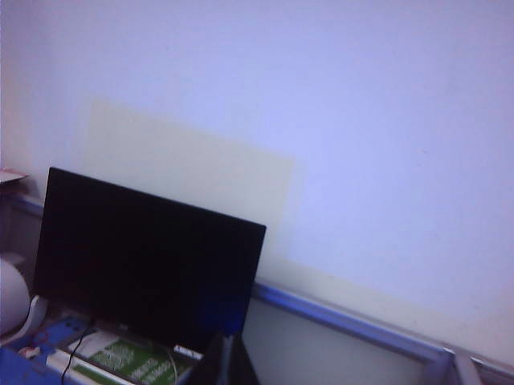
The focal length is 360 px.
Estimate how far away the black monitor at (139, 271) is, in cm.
83.1
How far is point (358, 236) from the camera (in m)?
0.784
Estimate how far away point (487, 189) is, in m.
0.707
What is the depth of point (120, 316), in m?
0.835
